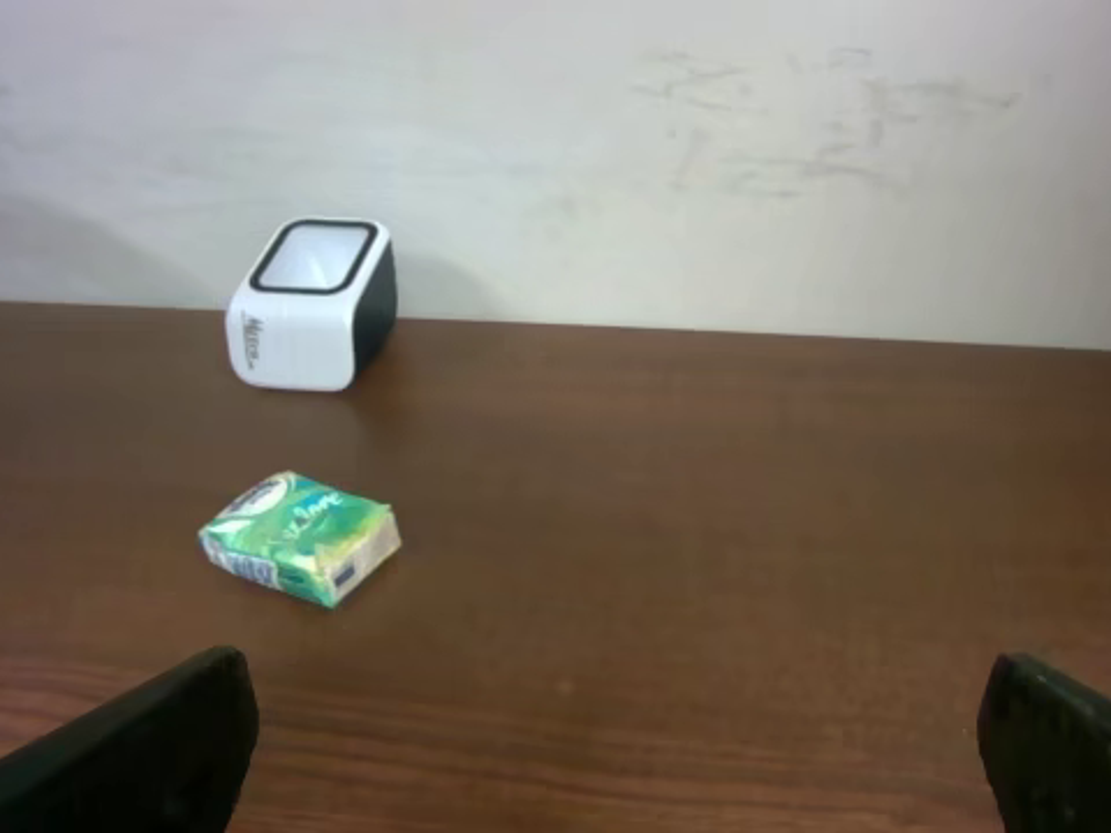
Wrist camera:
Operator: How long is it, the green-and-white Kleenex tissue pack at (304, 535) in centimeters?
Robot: around 8.1 centimetres
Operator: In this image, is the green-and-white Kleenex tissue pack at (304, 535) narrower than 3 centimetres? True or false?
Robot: False.
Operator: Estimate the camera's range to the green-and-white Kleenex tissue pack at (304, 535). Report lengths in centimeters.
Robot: Looks like 34.6 centimetres.
